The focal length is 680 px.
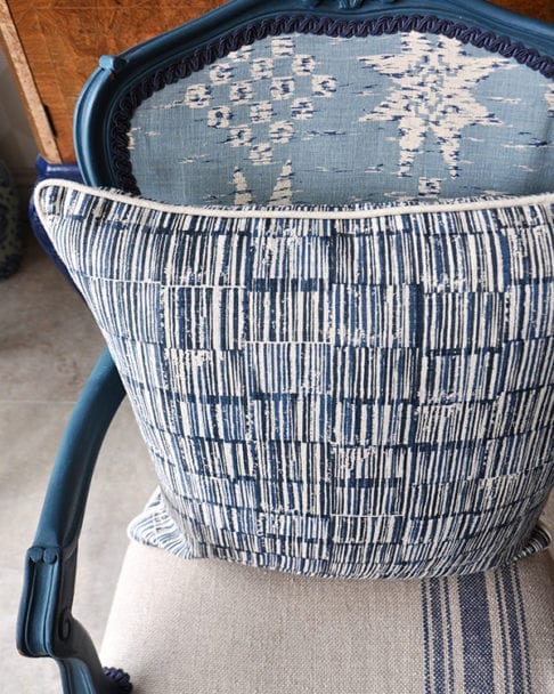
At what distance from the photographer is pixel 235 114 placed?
0.53 meters

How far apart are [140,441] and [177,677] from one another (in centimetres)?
62

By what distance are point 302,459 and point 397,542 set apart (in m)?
0.12

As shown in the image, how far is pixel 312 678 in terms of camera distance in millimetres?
556

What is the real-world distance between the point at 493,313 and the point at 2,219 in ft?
3.82

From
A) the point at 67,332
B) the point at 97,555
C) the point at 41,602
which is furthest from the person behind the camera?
the point at 67,332

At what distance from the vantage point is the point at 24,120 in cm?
137

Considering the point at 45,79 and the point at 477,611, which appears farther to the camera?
the point at 45,79

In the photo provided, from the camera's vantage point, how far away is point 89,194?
17.1 inches

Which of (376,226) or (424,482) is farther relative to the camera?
(424,482)

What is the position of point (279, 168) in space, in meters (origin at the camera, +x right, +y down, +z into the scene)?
(0.00, -0.15, 0.56)

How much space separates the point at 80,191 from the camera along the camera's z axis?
0.44 m

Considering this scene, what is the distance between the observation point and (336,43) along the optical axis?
512 mm

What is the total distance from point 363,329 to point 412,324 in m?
0.03

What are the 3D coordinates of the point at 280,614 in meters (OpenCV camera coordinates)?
(0.00, 0.23, 0.59)

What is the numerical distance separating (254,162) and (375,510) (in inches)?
11.5

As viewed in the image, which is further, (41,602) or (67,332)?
(67,332)

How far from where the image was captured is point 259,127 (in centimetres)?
54

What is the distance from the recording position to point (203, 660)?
0.57 m

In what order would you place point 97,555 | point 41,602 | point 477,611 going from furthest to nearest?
point 97,555 → point 477,611 → point 41,602

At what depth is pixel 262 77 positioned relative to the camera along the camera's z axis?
0.52 meters

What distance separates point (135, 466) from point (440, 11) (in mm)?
838

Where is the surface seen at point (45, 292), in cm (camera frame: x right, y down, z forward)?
(-47, -11, 139)
